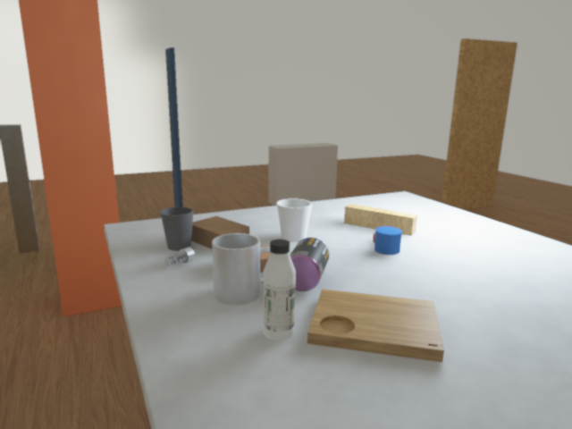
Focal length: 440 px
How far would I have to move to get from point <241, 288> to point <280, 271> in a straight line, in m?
0.152

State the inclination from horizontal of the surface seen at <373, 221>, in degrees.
90

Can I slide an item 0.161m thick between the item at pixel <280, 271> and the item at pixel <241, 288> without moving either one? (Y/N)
N

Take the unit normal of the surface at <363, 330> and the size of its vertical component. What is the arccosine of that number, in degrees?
0

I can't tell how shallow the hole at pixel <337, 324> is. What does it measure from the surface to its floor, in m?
0.008

